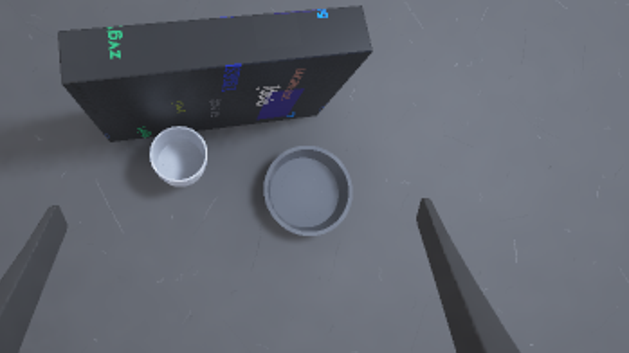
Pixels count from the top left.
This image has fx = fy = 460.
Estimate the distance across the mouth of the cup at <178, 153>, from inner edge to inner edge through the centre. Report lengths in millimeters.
44 mm.
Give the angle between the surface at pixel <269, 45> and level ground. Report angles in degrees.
0 degrees.
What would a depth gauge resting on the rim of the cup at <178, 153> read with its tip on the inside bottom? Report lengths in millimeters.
40 mm.
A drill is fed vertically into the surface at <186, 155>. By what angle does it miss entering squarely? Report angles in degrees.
1 degree.
